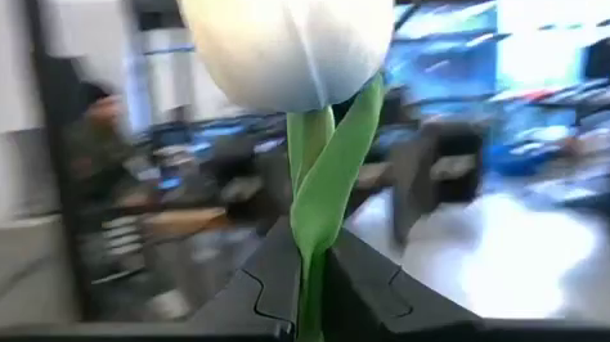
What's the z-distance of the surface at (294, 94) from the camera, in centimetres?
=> 8.6 centimetres.
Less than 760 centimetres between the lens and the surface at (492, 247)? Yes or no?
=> Yes.
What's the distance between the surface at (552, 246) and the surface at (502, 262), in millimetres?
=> 502 millimetres.
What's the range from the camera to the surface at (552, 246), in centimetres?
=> 321.1 centimetres.
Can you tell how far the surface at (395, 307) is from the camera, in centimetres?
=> 6.3 centimetres.
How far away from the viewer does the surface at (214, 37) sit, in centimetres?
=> 8.4 centimetres.
